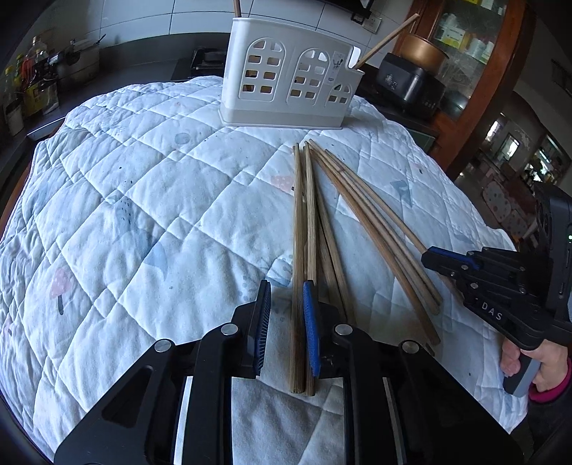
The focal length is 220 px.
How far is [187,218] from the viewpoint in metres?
0.153

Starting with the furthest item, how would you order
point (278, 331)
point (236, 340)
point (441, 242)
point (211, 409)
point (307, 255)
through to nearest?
point (441, 242) > point (307, 255) > point (278, 331) > point (236, 340) > point (211, 409)

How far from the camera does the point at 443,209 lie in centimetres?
26.6

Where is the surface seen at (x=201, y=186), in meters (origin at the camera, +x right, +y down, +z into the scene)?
(-0.075, -0.038, 0.176)

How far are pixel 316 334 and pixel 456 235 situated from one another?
27.5 cm

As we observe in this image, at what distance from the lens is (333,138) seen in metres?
0.298

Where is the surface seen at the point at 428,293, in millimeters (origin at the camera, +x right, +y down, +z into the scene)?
(122, 54, 159)

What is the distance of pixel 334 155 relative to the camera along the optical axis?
0.258m

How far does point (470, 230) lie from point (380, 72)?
0.908 metres

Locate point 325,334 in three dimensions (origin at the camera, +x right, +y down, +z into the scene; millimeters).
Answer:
(13, 38, 73)

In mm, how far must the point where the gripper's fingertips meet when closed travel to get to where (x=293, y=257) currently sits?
28

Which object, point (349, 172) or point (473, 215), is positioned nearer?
point (349, 172)

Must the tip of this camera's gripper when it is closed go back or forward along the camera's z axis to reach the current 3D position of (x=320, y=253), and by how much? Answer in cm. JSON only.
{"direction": "forward", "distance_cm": 2.9}

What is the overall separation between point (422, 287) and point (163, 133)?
31.5 cm

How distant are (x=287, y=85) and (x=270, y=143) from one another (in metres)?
0.082

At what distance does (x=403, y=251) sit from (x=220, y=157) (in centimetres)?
19.8

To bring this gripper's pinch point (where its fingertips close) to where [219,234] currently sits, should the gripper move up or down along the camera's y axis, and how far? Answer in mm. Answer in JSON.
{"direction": "up", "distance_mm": 33}

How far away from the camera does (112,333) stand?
0.291ft

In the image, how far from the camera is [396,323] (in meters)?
0.141

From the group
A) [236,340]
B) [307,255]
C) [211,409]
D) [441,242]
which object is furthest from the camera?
[441,242]

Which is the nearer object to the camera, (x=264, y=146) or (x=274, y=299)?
(x=274, y=299)

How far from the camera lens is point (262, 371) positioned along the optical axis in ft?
0.338

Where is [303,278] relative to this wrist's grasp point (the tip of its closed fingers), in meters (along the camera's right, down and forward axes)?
(0.010, -0.004, 0.012)

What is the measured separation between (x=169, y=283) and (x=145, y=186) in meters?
0.097

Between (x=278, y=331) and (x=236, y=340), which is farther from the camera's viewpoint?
(x=278, y=331)

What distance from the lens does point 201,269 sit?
0.431 ft

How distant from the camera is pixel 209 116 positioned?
10.16 inches
